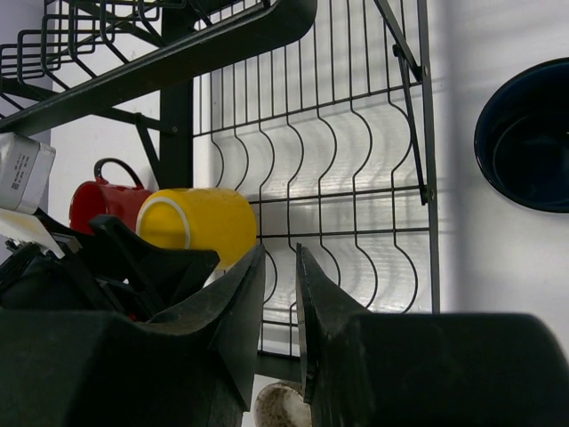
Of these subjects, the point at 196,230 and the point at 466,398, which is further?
the point at 196,230

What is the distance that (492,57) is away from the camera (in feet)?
0.960

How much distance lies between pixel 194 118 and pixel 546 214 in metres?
0.408

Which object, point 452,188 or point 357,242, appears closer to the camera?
point 452,188

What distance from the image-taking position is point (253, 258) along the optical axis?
0.415 feet

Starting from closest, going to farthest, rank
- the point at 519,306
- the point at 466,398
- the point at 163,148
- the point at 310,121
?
the point at 466,398 → the point at 519,306 → the point at 310,121 → the point at 163,148

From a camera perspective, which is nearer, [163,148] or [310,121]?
[310,121]

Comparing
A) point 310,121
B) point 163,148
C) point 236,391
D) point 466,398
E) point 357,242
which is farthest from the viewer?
point 163,148

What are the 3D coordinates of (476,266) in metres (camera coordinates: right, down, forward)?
(0.156, 0.046, 0.291)

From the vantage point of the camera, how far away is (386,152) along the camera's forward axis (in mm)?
334

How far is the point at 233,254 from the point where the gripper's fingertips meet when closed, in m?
0.191

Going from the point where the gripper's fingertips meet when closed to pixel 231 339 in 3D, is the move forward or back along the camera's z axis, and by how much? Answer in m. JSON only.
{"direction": "back", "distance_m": 0.072}

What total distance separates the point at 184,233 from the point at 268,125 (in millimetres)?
173

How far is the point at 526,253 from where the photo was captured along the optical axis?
274mm

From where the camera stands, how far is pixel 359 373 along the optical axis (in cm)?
3.0

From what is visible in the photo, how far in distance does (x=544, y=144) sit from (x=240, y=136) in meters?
0.307

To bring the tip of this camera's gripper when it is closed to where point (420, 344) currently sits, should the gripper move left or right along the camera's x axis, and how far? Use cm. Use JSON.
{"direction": "right", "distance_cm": 1.7}

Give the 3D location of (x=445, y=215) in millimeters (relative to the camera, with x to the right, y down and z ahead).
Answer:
(135, 4, 305)

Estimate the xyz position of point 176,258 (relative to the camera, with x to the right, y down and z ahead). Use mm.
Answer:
(-86, 35, 259)

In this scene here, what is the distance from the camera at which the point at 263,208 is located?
0.405 m

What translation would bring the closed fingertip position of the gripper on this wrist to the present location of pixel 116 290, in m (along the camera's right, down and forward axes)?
(-0.113, 0.035, 0.084)

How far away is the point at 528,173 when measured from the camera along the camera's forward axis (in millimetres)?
273

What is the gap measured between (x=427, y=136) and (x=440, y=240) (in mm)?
91

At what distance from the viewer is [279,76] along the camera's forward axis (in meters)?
0.401

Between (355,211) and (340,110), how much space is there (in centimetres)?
10.5

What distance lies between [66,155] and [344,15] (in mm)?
553

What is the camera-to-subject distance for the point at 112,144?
1.850ft
